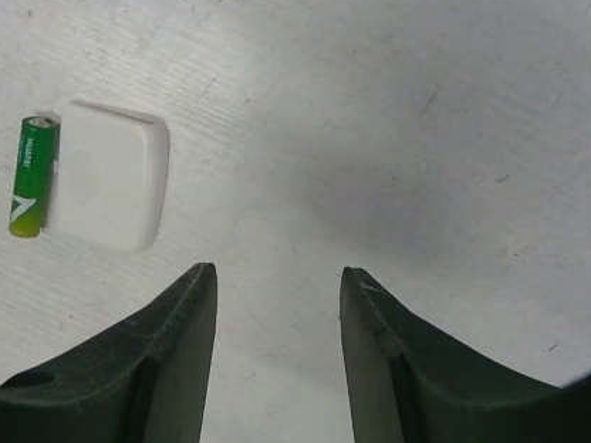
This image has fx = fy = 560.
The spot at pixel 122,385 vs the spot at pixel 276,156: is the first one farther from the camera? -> no
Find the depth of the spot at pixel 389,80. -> 0.170 m
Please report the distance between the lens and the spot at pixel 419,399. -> 0.065 m
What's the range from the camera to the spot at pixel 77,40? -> 0.171 m
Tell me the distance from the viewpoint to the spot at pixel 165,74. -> 0.174 m
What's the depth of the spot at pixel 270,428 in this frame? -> 0.237 m
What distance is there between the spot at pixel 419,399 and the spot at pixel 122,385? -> 0.036 m
